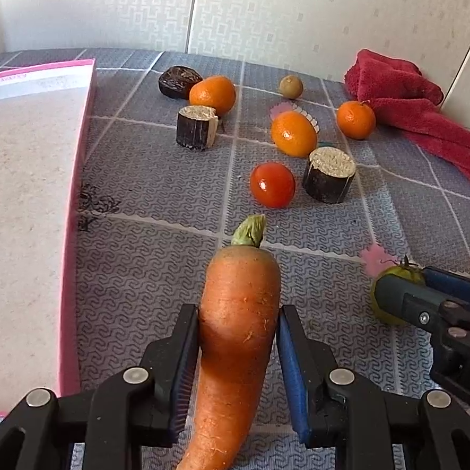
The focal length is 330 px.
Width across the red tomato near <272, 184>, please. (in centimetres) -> Close to 3.0cm.
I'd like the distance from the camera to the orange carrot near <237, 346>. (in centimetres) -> That's 9.9cm.
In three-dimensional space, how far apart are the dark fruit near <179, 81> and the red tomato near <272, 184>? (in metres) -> ~0.148m
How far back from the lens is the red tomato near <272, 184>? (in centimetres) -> I'd estimate 19.8cm.
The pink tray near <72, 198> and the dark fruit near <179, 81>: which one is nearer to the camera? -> The pink tray, by the look of it.
